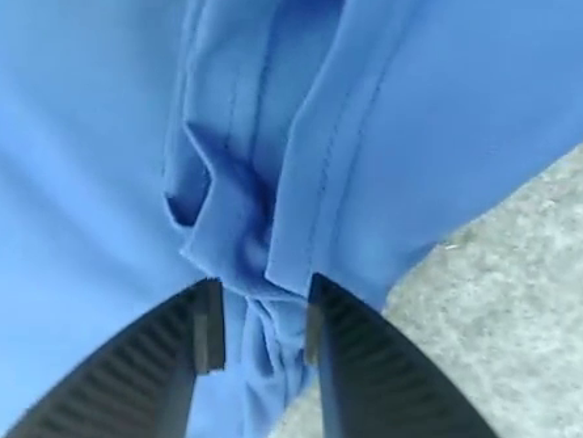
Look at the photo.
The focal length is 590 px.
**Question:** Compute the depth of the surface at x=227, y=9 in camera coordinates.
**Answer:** Approximately 13.2 centimeters.

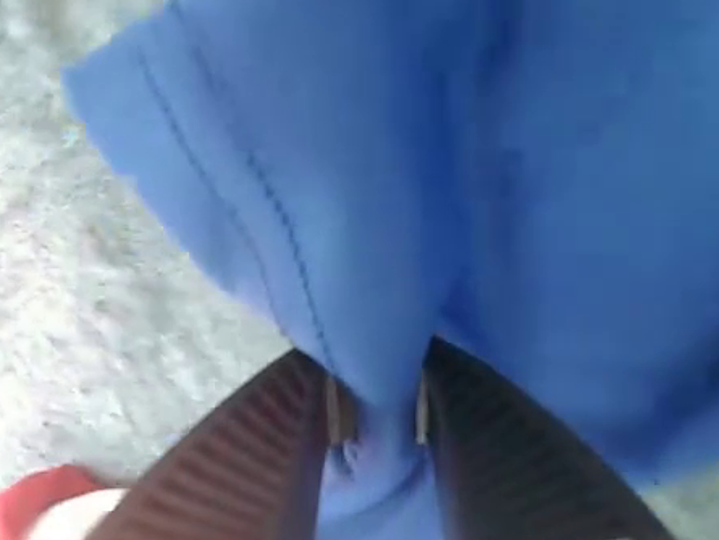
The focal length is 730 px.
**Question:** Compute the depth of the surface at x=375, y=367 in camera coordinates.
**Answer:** Approximately 12.8 centimeters.

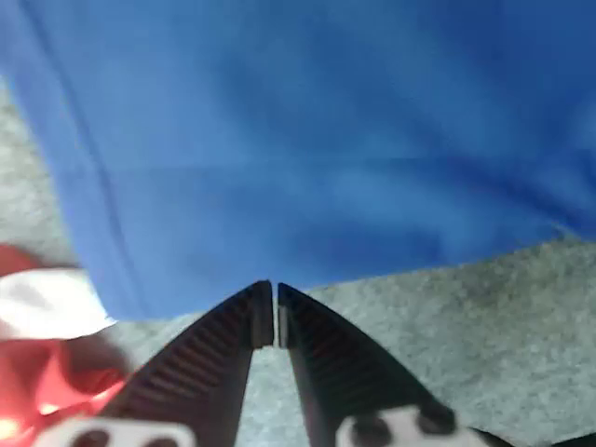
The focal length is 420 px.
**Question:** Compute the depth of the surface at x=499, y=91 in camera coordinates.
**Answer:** Approximately 15.0 centimeters.

